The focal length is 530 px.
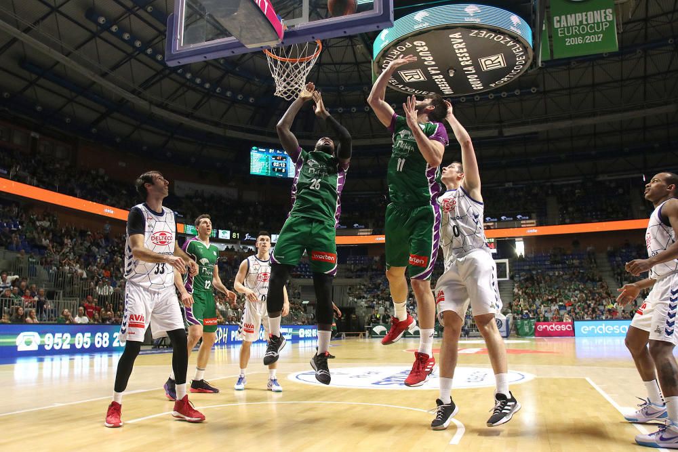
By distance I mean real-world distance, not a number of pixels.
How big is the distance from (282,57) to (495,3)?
4.49 m

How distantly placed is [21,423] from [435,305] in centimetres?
416

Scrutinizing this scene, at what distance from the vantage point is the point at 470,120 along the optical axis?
31.3 meters

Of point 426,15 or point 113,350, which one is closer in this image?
point 426,15

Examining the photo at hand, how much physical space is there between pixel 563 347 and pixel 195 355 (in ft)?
38.2

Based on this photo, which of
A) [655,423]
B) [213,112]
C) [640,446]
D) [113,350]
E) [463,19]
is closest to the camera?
[640,446]

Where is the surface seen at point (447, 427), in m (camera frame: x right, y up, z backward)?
(0.96, -1.79, -4.67)

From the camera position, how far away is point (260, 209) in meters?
36.5

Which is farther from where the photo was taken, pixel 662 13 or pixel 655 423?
pixel 662 13

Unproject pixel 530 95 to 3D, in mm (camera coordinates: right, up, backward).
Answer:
(10642, 7233, -29219)

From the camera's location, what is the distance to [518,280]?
109ft

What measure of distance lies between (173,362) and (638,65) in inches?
1117

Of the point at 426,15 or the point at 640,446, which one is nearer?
the point at 640,446

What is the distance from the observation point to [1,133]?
24.2 metres

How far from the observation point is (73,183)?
2586 cm

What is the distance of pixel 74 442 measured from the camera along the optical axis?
414 cm

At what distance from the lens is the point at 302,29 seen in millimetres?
6656

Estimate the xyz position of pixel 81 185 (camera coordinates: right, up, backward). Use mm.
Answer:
(-12935, 2045, -26438)

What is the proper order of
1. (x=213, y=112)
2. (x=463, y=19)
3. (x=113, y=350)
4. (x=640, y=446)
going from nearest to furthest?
(x=640, y=446), (x=463, y=19), (x=113, y=350), (x=213, y=112)

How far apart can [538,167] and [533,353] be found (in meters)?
25.2

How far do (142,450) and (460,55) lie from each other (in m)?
9.91

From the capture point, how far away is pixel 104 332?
16.5 m

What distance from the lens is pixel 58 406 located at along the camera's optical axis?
19.7 ft
